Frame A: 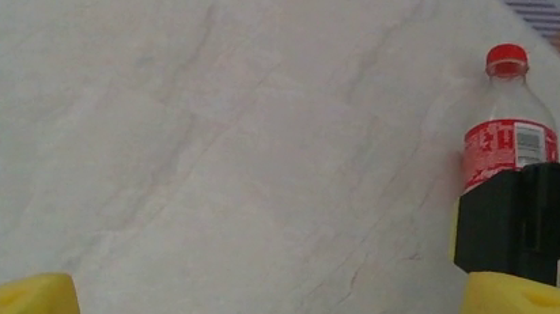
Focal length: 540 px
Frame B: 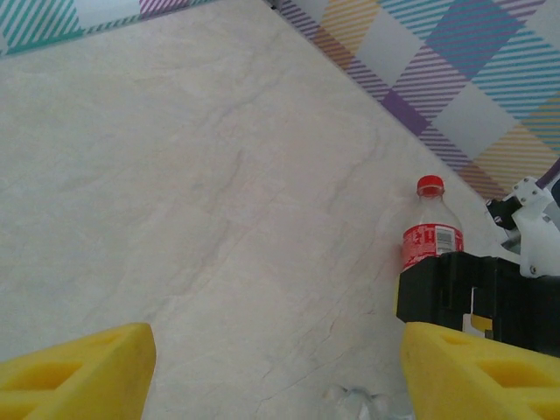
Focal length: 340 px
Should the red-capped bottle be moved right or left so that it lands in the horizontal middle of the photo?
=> Left
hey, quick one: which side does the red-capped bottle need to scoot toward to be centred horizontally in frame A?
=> Left
